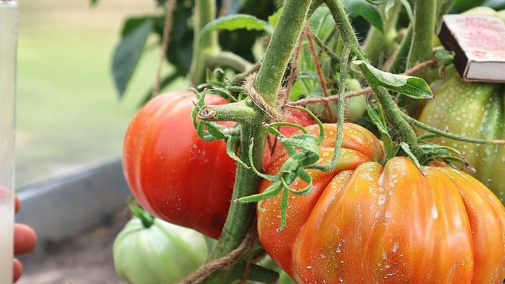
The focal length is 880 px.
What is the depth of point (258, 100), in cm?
33.8
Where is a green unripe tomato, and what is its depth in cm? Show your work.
Position in the image: (156, 255)
Edges: (114, 265), (206, 244)
Span in pixels = √((206 − 114)² + (265 − 244)²) = 94 px
Real span ≈ 5.9 cm
Depth = focal length × real span ÷ span in pixels = 880 × 5.9 ÷ 94 = 55.2 cm
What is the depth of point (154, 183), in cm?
41.1
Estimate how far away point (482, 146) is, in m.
0.408
